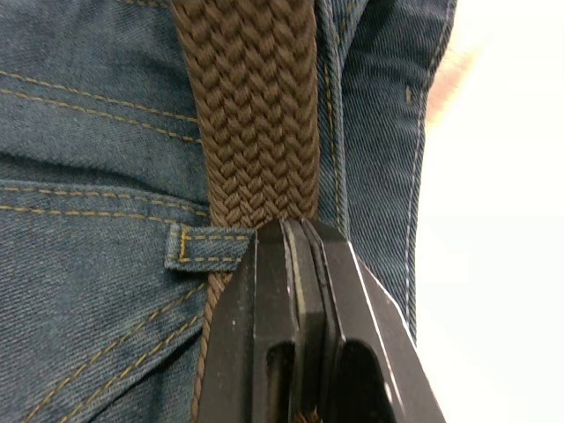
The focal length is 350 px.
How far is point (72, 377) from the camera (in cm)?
7.7
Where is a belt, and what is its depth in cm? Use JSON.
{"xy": [246, 106], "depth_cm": 8.1}
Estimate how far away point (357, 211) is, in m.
0.10
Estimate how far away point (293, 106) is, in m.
0.08
